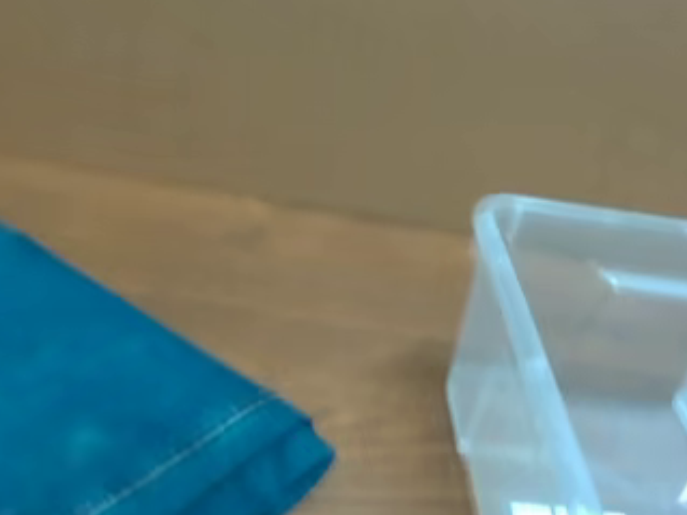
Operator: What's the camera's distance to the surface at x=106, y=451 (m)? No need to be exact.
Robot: roughly 0.32 m
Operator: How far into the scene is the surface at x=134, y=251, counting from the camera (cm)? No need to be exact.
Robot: roughly 55 cm
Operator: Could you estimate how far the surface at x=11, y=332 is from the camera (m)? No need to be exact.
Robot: roughly 0.37 m
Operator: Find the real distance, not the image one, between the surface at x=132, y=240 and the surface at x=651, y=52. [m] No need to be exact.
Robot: roughly 0.44 m
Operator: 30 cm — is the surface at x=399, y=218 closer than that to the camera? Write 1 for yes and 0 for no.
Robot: 0
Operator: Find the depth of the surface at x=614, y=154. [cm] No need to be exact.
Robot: roughly 63 cm
